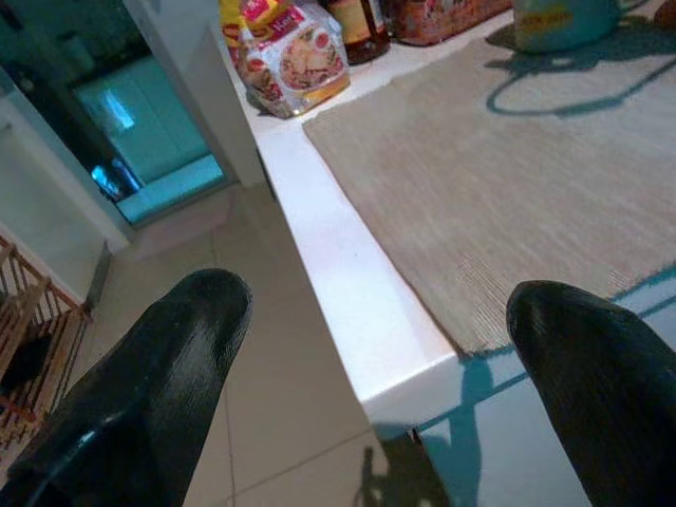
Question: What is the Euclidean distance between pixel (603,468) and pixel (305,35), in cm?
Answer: 44.8 cm

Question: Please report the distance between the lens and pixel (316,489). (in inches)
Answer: 34.1 in

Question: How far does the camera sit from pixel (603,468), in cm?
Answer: 6.8 cm

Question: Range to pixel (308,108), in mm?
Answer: 447 mm

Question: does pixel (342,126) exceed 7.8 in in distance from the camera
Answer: yes

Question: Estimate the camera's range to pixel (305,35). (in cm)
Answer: 42.8 cm

